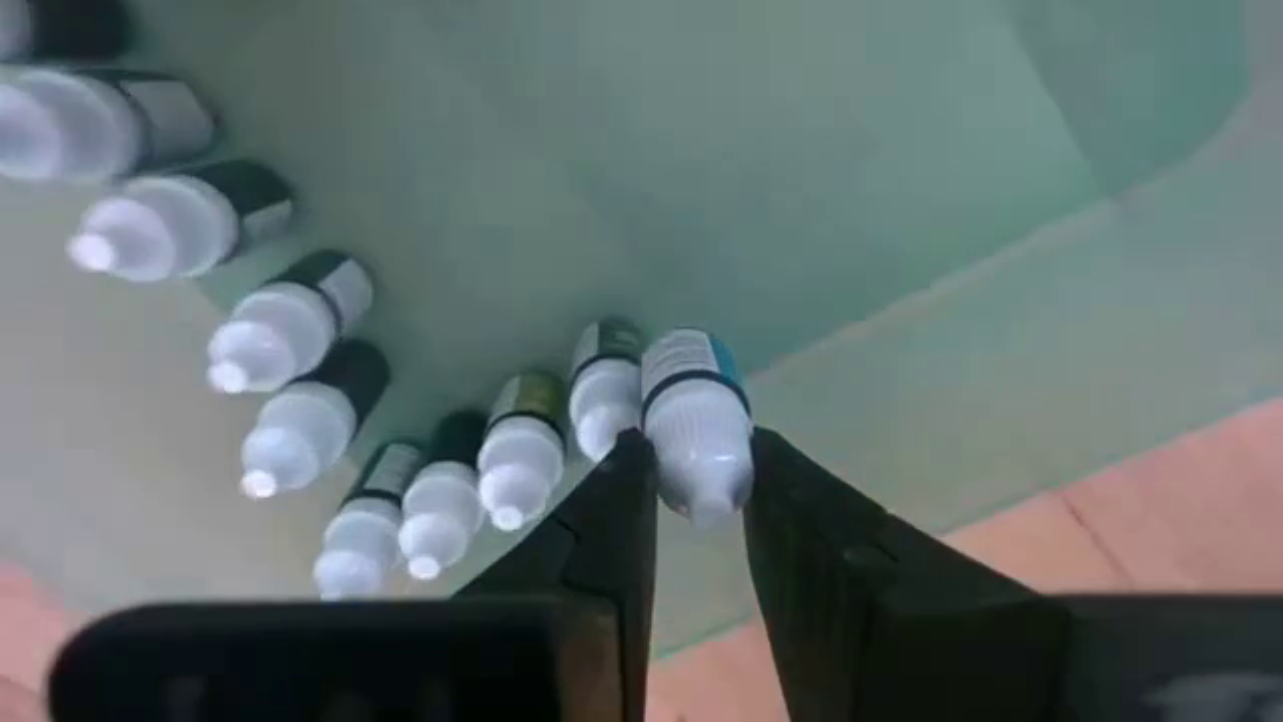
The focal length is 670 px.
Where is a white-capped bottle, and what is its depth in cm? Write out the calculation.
Position in the image: (283, 329)
Edge pixels: (260, 287), (316, 368)
Span in pixels = √((316 − 260)² + (368 − 287)²) = 98 px
True span ≈ 1.9 cm
Depth = focal length × true span / span in pixels = 670 × 1.9 / 98 = 13.0 cm
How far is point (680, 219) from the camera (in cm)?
15.3
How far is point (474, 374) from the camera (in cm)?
16.7
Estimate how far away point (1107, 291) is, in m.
0.162
